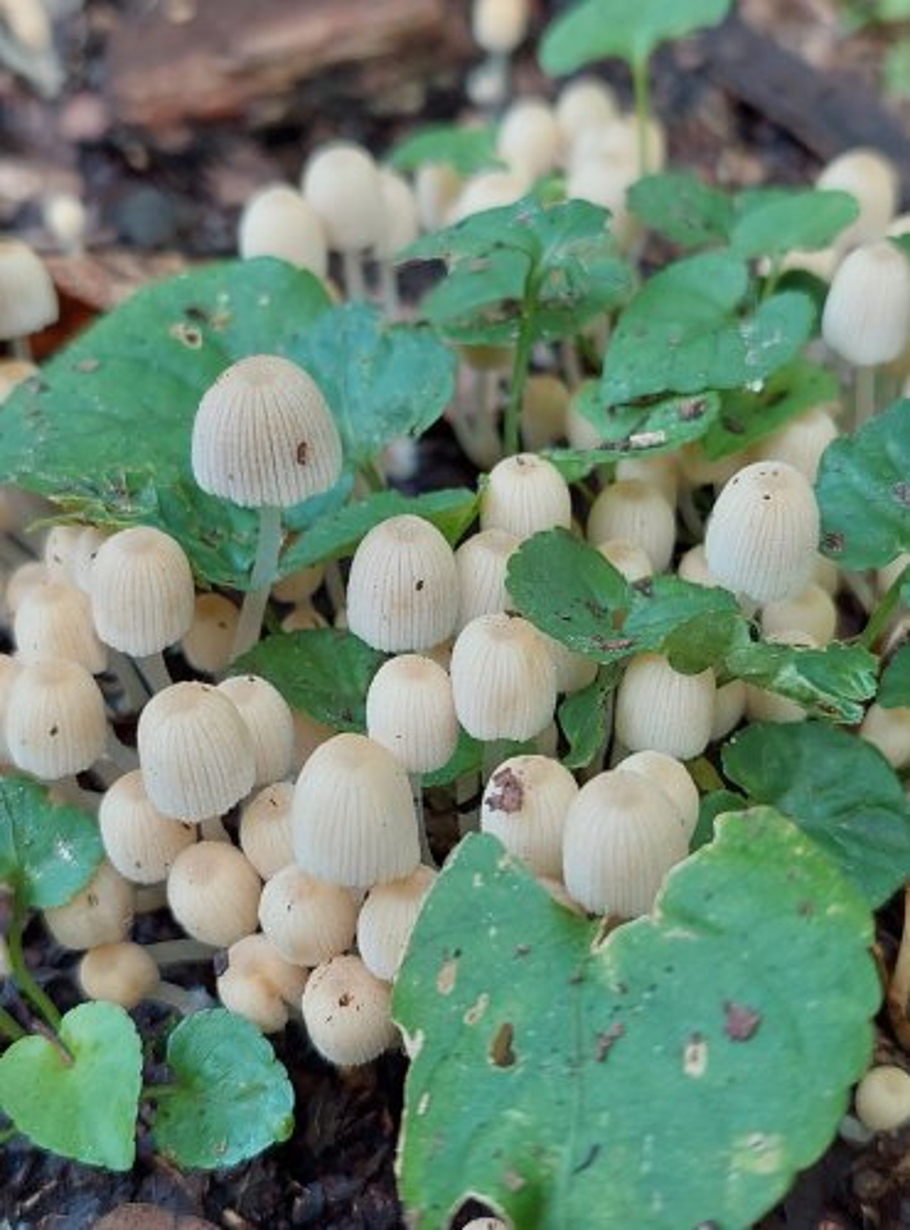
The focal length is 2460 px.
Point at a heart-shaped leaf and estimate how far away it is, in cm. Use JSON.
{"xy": [222, 1093], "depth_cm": 19.6}
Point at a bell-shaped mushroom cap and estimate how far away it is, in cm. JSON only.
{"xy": [355, 815], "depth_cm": 18.7}
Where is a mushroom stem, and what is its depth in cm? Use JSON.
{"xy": [259, 581], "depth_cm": 21.6}
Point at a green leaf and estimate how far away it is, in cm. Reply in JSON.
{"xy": [699, 333], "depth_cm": 22.7}
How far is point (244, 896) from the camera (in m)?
0.201
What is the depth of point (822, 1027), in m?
0.176
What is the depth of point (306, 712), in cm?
21.0
